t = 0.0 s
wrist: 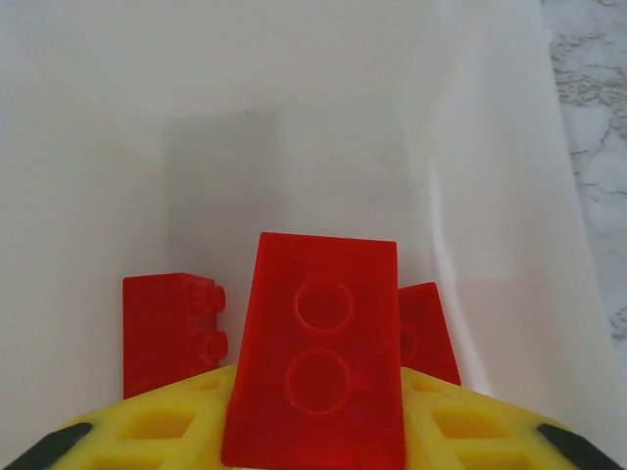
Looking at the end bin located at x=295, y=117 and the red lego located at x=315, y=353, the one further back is the end bin.
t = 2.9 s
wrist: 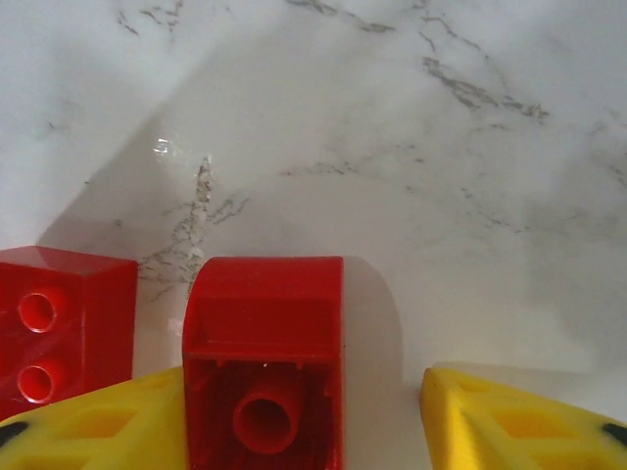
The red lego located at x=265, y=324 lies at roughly 8 centimeters from the camera.
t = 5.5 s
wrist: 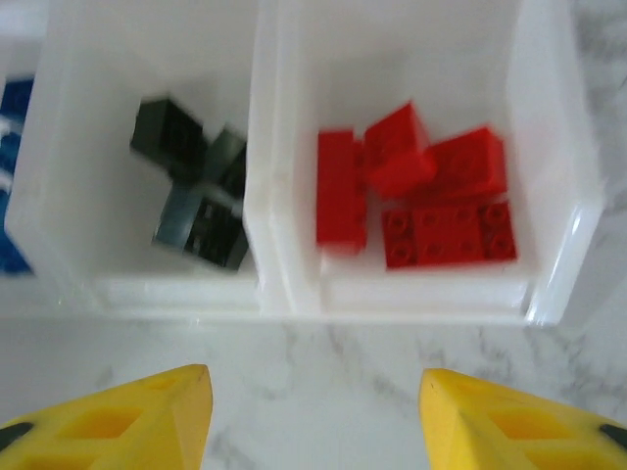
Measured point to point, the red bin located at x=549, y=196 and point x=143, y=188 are 24 centimeters apart.
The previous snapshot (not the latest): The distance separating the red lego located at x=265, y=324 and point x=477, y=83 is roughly 7 centimeters.
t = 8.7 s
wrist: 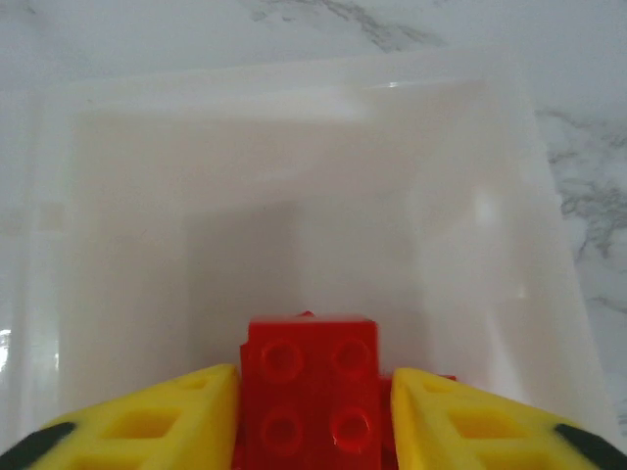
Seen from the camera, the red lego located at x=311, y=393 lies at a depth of 8 centimeters.
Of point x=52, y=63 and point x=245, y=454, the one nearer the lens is point x=245, y=454.
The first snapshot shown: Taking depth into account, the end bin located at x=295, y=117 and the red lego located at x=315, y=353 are 11 centimeters apart.
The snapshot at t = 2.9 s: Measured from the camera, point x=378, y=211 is 9 centimeters away.
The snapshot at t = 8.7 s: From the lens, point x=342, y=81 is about 19 centimeters away.
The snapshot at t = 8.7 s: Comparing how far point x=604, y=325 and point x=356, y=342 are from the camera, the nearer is point x=356, y=342.
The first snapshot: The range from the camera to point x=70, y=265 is 15 centimeters.
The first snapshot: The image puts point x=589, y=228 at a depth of 14 centimeters.
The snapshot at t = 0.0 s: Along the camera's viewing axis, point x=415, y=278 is 14 centimeters out.
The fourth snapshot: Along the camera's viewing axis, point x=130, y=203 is 17 centimeters out.
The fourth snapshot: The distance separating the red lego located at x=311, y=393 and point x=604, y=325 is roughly 14 centimeters.
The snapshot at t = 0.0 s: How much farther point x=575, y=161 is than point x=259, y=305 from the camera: 7 centimeters.
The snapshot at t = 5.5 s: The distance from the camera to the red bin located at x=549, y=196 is 14 centimeters.
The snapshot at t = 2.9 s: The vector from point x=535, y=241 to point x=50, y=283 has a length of 11 centimeters.
